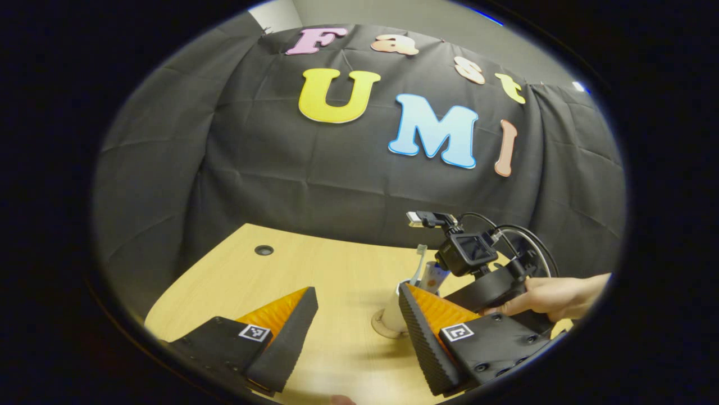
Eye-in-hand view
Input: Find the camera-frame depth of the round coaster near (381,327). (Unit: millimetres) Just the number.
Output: 290
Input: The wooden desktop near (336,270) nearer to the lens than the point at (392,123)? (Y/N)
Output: Y
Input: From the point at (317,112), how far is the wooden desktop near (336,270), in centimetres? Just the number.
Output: 72.6
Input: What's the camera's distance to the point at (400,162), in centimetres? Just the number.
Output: 74.3
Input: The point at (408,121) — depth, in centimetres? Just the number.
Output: 70.3
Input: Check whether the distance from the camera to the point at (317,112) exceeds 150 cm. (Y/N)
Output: N
